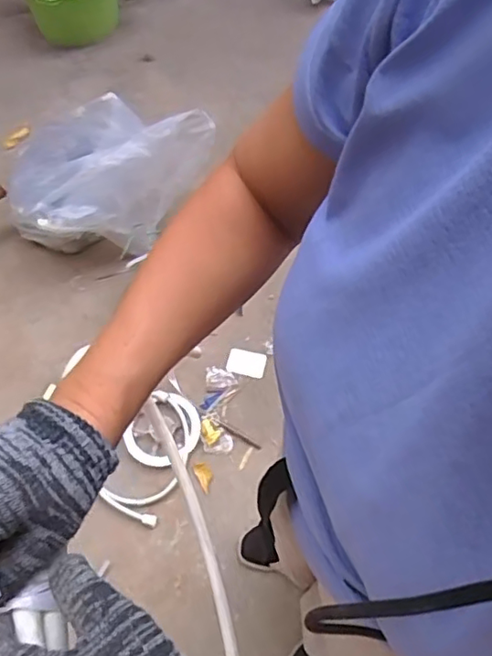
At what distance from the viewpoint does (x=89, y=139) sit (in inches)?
58.39

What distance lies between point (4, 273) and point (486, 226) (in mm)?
1431

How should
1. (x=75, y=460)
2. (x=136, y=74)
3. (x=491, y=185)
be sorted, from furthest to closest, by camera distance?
(x=136, y=74), (x=75, y=460), (x=491, y=185)

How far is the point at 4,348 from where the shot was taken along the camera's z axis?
1.406 m

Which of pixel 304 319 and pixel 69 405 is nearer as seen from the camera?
pixel 304 319

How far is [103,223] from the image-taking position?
4.594ft

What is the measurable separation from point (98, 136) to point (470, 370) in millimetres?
1459

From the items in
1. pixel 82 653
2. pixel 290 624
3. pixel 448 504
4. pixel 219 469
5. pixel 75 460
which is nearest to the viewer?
pixel 448 504

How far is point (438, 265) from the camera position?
0.700 ft

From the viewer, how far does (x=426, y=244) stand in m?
0.215

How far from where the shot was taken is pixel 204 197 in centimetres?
39.3

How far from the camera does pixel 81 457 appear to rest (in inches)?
12.89

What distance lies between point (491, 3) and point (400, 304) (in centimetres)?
10.9

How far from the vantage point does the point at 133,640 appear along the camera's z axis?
0.928ft

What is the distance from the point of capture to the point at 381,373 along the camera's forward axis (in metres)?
0.242

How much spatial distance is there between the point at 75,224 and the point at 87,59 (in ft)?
2.801

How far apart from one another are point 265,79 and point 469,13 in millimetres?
1935

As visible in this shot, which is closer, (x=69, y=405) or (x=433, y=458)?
(x=433, y=458)

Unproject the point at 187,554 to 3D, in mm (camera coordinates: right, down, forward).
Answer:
(-119, 467, 1199)

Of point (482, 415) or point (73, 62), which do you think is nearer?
point (482, 415)

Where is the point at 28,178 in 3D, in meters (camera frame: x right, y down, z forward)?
(-0.516, -0.355, 1.397)

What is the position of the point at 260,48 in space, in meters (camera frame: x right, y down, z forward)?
(0.052, -0.996, 2.059)

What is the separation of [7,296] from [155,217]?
16.04 inches
